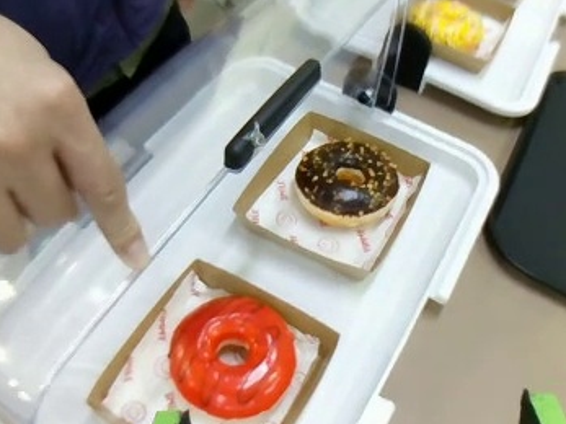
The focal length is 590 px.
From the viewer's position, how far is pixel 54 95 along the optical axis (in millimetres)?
217

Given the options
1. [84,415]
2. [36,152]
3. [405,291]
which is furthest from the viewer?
[405,291]

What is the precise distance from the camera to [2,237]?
23.2 cm

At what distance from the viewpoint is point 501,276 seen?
498 millimetres

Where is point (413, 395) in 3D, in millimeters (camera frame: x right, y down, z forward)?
(99, 140, 429)

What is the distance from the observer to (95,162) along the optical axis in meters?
0.24

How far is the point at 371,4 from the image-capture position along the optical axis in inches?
19.26

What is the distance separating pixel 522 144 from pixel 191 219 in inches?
13.93

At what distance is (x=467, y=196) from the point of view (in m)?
0.54

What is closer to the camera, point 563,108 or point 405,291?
point 405,291

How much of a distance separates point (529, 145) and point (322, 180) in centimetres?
25.4

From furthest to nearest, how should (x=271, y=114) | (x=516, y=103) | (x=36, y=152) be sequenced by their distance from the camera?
(x=516, y=103) → (x=271, y=114) → (x=36, y=152)

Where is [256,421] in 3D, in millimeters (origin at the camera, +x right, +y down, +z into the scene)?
(-20, 152, 410)

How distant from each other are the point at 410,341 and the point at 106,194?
0.30 m

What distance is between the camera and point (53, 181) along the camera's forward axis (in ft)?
0.77

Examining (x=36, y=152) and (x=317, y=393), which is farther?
(x=317, y=393)

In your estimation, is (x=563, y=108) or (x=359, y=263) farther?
(x=563, y=108)

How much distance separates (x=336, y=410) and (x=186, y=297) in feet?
0.47

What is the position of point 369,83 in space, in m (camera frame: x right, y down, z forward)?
(0.082, -0.123, 0.555)

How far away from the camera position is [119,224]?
0.856 feet

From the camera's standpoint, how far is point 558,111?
642mm

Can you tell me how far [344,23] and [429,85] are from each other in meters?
0.23

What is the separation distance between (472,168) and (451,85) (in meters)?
0.12
